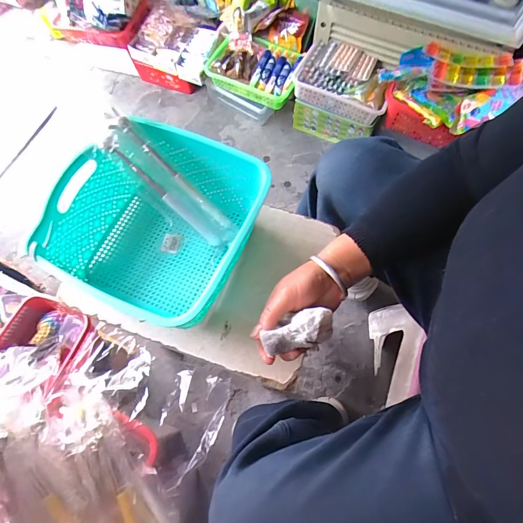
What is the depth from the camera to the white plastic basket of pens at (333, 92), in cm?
96.3
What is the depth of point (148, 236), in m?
0.367
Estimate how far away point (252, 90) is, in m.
1.003
